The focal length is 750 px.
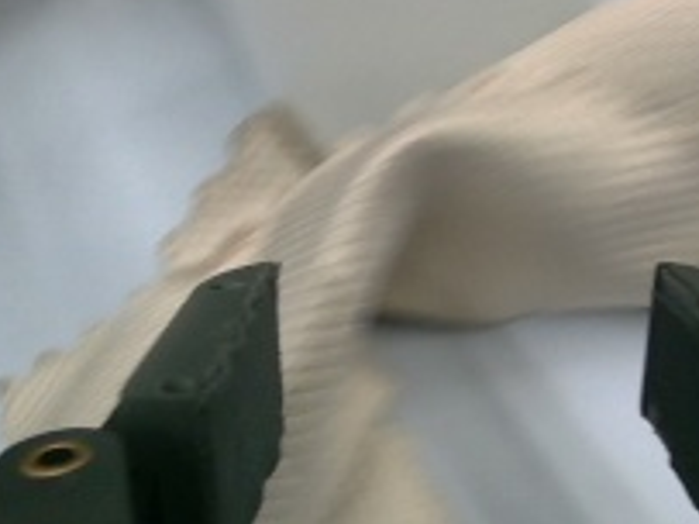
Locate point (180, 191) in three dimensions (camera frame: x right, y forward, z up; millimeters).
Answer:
(-46, 210, 19)

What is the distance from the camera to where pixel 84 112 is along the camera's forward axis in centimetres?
23.7

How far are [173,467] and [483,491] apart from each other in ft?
0.308

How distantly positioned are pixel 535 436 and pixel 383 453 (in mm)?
31

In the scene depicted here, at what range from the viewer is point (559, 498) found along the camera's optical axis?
5.61 inches

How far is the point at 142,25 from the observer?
0.256 metres

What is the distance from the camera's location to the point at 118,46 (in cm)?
25.2

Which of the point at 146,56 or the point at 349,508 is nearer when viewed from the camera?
the point at 349,508

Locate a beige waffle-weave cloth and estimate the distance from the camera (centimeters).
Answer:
[538, 212], 13.9 centimeters

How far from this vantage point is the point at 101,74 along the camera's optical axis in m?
0.246

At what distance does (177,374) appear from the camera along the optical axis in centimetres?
7.2

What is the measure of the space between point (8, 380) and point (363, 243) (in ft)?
0.383

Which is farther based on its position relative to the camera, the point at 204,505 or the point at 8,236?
the point at 8,236

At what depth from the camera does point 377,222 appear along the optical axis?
0.367ft

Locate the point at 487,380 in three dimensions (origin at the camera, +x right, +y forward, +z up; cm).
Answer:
(3.0, 16.0, -2.6)

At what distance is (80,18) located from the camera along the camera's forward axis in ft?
0.871

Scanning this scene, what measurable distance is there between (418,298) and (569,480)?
49 mm

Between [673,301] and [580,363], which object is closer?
[673,301]
